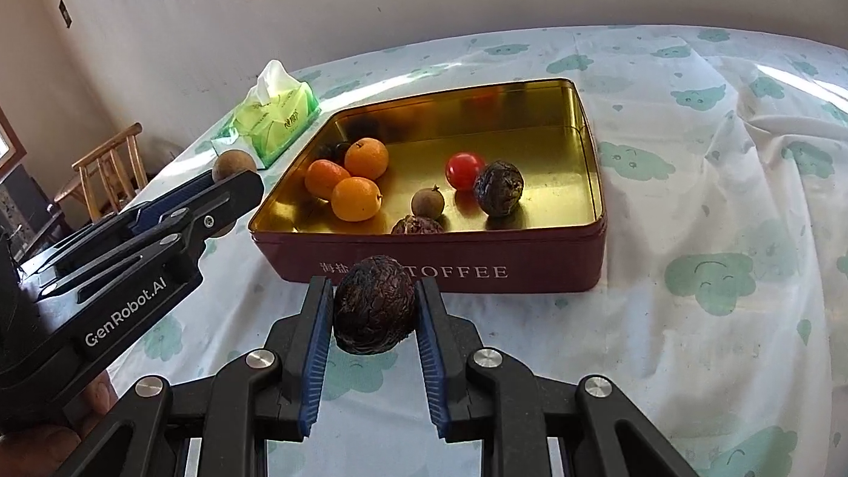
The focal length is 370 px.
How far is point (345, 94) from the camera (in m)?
0.560
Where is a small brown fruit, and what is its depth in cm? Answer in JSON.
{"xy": [427, 203], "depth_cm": 26.2}
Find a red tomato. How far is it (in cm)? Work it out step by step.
Location: (465, 170)
Edges: (454, 188), (469, 153)
Apparent span = √((469 - 454)² + (188 - 153)²) = 38 px
Actual span ≈ 2.9 cm
Distance = focal length × actual span / apparent span = 370 × 2.9 / 38 = 28.2 cm
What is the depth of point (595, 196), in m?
0.203
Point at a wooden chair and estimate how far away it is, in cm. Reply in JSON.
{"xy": [109, 175], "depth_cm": 113.8}
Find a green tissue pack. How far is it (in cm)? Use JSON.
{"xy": [274, 123], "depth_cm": 44.7}
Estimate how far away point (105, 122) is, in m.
2.257
